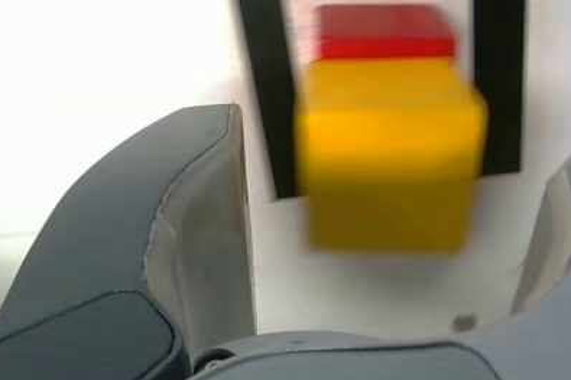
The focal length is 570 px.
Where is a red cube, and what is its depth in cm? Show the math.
Location: (386, 32)
Endpoints: (318, 32), (452, 30)
Size in pixels = √((452 − 318)² + (32 − 30)²) = 134 px
Actual size ≈ 4.0 cm
Depth = focal length × actual size / size in pixels = 570 × 4.0 / 134 = 17.0 cm
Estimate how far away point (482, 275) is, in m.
0.24
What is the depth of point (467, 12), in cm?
19.1
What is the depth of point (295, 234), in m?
0.24
